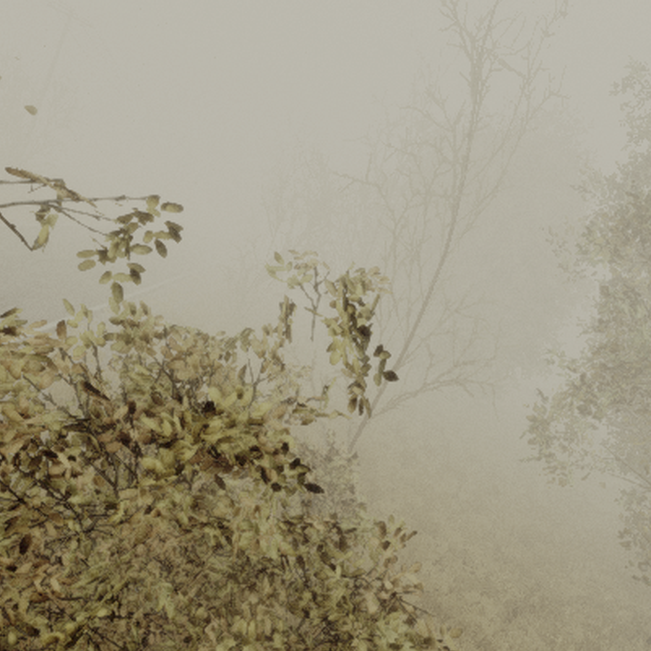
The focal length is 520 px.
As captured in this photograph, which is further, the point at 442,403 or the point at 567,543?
the point at 442,403

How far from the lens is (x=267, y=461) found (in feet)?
10.7

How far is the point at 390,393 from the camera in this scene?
2501 cm

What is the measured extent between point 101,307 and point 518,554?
15895 mm

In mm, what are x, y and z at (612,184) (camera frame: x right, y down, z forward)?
(7172, -3519, 12660)

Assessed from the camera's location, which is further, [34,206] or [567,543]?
[34,206]

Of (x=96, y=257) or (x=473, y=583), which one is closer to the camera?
(x=473, y=583)

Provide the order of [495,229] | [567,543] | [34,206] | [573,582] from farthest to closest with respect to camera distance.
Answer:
[34,206] → [495,229] → [567,543] → [573,582]

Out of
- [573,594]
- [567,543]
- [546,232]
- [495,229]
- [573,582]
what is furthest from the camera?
[495,229]

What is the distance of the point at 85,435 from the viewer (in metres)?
3.91

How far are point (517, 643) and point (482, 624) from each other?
0.87 meters

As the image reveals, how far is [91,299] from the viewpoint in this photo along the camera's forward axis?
19566 millimetres

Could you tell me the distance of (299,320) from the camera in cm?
3387

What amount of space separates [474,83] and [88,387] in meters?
10.7

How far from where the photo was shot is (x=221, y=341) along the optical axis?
492 centimetres

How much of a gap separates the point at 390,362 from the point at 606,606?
2083 centimetres

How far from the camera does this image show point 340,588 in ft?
16.6

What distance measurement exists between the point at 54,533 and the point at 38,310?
47.9 feet

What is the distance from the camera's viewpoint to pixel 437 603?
10.3 meters

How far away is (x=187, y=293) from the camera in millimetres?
28572

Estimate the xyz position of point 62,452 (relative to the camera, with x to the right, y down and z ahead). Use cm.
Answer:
(-152, 73, 307)

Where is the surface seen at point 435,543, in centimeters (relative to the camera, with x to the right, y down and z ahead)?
(270, 529, 1253)
